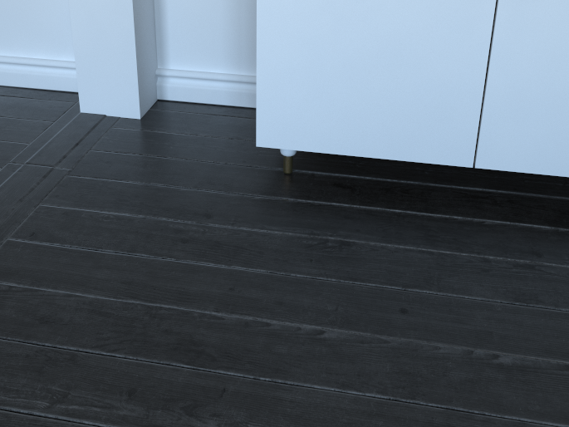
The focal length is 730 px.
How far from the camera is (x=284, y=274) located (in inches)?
69.7

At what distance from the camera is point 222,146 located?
2.34 metres

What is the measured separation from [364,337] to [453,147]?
646mm

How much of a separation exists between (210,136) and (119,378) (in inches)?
43.3

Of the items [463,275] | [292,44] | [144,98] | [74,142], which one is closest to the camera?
[463,275]

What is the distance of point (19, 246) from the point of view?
6.03ft

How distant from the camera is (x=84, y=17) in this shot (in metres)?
2.34

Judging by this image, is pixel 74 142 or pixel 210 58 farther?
pixel 210 58

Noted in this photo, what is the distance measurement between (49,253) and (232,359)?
591 millimetres

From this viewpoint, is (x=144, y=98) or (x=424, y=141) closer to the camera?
(x=424, y=141)

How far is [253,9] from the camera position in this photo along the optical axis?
2.44 meters

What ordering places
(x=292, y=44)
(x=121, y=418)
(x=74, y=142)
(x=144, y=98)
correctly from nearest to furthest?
(x=121, y=418)
(x=292, y=44)
(x=74, y=142)
(x=144, y=98)

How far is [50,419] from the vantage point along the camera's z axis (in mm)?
1374

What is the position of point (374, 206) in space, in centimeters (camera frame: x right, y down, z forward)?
(25, -2, 204)

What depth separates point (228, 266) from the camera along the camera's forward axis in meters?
1.79

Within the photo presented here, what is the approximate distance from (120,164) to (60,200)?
0.83ft

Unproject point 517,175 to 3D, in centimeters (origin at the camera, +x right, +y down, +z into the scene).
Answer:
(69, -11, 221)

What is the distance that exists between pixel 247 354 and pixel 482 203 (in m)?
0.88

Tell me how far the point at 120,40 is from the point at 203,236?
0.86 m

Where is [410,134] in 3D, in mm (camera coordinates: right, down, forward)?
(340, -214, 1969)

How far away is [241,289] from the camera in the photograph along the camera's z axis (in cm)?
171

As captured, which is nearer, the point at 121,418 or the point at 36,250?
the point at 121,418

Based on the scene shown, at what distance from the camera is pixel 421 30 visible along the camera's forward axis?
1.82 m
